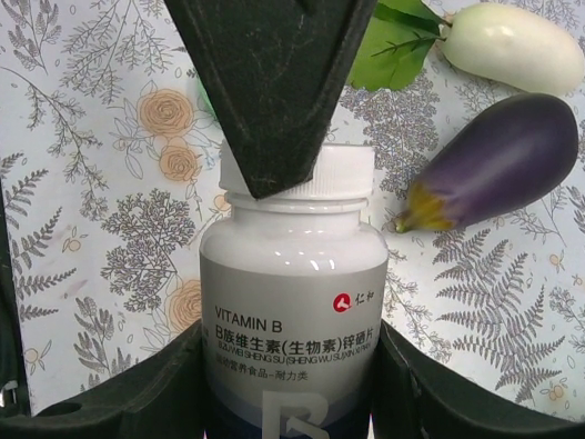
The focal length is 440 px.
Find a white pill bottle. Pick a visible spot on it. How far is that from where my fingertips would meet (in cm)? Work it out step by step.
Where the fingertips would meet: pixel (291, 327), depth ≈ 14.9 cm
White pill bottle: pixel (293, 267), depth ≈ 9.6 cm
Forward = object depth - fingertip depth = 9.6 - 14.9 = -5.3 cm
Right of the fingertips ≈ 0.1 cm
Down from the fingertips ≈ -2.0 cm
Distance = √(forward² + right² + down²) = √((-5.3)² + 0.1² + (-2.0)²) = 5.7 cm
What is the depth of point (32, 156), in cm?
29.1
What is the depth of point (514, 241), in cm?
35.5
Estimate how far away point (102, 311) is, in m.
0.277
